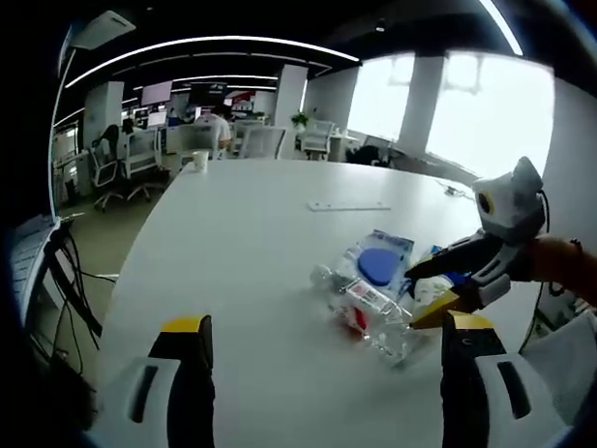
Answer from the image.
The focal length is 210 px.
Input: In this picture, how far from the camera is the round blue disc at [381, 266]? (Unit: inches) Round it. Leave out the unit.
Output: 14
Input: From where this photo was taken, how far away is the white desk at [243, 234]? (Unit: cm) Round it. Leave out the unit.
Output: 42
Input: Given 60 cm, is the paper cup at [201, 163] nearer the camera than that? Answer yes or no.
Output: no
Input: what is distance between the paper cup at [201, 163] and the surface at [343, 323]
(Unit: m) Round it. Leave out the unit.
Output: 0.77
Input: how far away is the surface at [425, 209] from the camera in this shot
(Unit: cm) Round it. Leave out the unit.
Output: 69
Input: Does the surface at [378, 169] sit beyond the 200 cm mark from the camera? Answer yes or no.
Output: no
